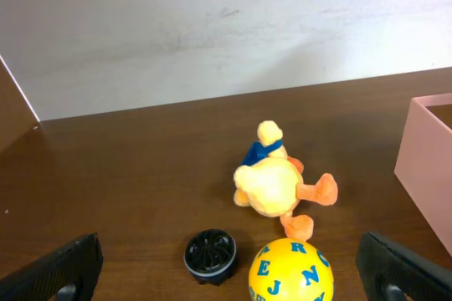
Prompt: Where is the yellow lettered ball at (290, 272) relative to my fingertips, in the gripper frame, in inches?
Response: right: 1.8in / down: 4.0in / forward: 2.9in

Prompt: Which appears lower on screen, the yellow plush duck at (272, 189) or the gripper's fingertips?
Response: the gripper's fingertips

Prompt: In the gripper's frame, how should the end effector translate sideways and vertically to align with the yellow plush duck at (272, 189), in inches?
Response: right: 1.7in / down: 3.5in

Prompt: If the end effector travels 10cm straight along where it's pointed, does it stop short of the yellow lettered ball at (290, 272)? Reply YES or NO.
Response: NO

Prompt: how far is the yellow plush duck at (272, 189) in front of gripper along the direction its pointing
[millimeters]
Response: 168mm

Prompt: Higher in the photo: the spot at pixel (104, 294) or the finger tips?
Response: the finger tips

